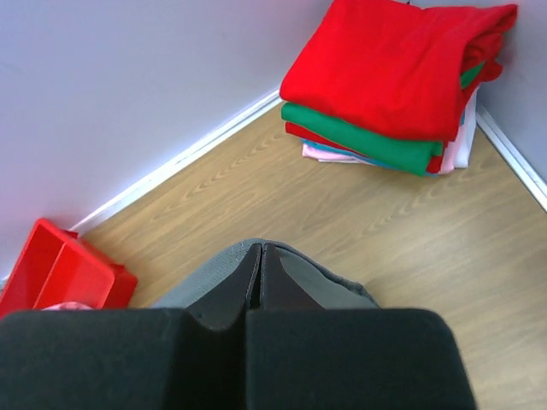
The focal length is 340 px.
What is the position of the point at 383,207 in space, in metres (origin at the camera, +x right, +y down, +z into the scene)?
(0.168, 0.002, 0.526)

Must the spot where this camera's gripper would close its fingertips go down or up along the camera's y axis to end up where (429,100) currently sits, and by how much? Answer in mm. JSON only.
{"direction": "up", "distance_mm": 139}

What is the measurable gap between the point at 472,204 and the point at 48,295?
2.948ft

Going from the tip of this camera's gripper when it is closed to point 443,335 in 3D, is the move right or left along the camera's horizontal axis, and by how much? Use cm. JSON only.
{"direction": "right", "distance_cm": 2.3}

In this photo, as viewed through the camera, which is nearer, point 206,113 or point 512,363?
point 512,363

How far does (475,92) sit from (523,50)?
11.1cm

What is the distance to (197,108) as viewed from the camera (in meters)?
0.617

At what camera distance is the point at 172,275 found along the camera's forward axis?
657mm

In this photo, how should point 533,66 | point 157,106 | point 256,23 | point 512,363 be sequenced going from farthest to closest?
point 157,106 > point 256,23 > point 512,363 > point 533,66

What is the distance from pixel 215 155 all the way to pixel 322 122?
0.267 meters

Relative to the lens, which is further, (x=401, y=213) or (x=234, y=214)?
(x=234, y=214)

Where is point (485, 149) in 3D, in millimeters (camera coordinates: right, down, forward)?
(308, -83, 486)

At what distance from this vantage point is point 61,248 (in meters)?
0.790

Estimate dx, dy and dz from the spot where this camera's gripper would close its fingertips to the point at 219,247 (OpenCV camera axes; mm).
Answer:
(-100, 56, 479)

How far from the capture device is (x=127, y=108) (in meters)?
0.560

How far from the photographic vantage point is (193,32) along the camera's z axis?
1.590 ft

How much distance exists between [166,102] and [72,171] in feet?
0.784

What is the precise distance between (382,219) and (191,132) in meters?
0.403

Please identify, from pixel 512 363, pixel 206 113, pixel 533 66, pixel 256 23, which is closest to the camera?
pixel 533 66

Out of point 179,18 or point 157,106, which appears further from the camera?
point 157,106

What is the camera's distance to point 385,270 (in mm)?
505

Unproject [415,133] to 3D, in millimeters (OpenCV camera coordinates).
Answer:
(166, -87, 396)

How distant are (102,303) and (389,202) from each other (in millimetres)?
534

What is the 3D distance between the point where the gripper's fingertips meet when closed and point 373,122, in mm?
326

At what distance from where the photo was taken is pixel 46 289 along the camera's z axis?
78.7cm

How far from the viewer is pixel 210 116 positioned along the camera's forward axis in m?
0.650

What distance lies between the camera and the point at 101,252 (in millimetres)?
740
